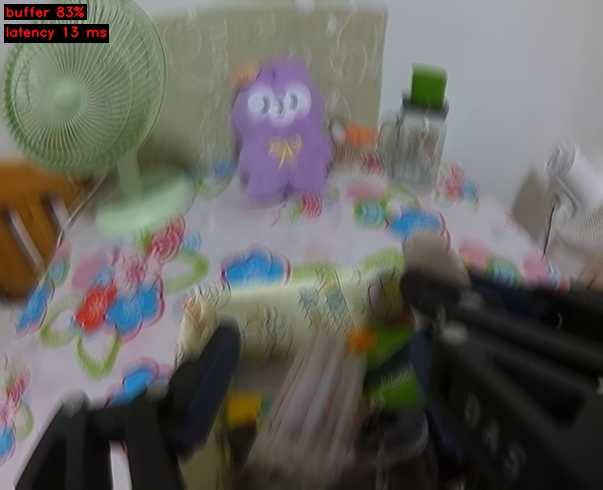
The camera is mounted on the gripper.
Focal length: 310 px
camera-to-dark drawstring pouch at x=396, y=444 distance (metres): 0.12
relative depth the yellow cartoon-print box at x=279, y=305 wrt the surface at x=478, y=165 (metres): -0.43
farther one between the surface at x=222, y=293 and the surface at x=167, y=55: surface at x=167, y=55
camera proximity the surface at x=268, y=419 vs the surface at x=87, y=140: surface at x=268, y=419
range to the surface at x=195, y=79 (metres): 0.44
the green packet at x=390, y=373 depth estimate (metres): 0.18
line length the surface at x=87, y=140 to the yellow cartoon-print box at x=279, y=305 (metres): 0.28
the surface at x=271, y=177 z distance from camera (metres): 0.42
